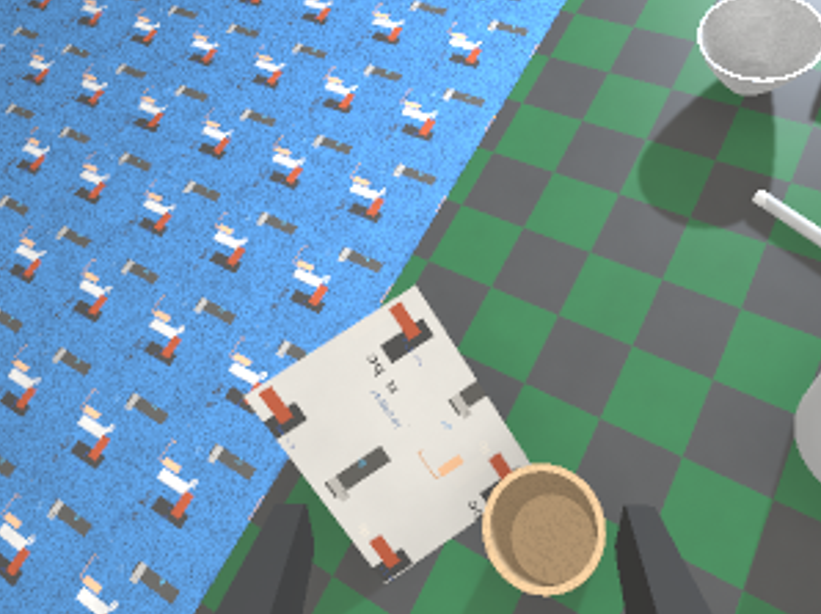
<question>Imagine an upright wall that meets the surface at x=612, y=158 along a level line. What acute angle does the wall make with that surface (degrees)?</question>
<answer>about 90°</answer>
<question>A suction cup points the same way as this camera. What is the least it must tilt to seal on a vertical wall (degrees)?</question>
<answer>about 62°</answer>
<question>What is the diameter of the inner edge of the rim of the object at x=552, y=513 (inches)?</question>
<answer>about 1.9 inches</answer>
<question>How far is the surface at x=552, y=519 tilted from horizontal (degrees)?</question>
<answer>about 0°</answer>
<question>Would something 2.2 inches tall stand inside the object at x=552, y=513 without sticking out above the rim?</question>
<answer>yes</answer>
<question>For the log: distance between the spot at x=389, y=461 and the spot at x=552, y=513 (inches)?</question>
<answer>about 3.9 inches</answer>
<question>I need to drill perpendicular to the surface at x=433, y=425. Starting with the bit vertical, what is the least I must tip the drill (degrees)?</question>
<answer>about 40°</answer>
